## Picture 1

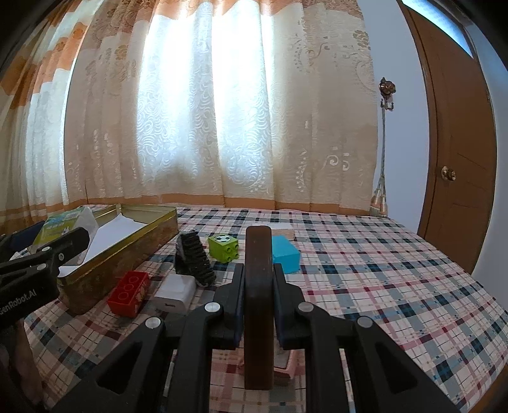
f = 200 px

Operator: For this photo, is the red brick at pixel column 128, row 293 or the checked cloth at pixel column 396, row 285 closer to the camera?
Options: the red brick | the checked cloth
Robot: the red brick
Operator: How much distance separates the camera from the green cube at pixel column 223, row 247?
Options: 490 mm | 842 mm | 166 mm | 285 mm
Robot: 285 mm
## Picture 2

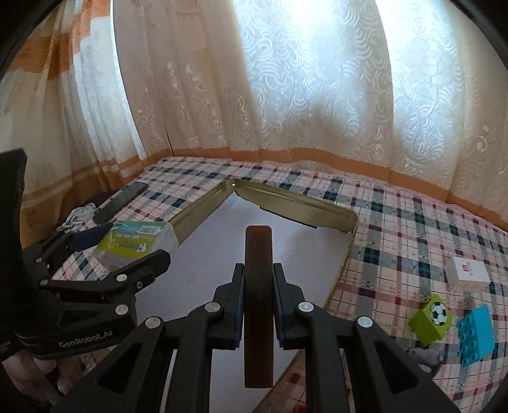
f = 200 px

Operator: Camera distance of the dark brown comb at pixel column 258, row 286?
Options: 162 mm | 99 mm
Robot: 99 mm
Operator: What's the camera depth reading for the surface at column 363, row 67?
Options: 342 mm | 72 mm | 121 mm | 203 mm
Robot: 203 mm
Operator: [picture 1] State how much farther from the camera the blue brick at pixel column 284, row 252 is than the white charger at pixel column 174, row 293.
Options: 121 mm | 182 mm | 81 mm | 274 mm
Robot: 81 mm
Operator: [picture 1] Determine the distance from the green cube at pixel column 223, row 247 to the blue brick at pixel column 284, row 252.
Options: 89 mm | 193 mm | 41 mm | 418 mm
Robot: 89 mm
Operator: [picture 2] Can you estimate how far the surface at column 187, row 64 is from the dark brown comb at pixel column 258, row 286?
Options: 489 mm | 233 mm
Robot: 489 mm
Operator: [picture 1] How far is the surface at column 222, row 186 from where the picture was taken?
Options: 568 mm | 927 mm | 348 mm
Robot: 568 mm
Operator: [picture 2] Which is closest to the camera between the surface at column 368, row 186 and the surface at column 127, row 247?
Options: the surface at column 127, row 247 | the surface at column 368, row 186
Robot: the surface at column 127, row 247
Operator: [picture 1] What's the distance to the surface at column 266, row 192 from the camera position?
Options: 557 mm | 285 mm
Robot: 557 mm
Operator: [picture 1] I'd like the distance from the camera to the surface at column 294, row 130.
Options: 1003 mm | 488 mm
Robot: 488 mm
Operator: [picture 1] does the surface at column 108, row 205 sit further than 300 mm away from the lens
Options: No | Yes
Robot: Yes
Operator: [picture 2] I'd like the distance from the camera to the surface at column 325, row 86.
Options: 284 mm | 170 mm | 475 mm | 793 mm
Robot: 284 mm
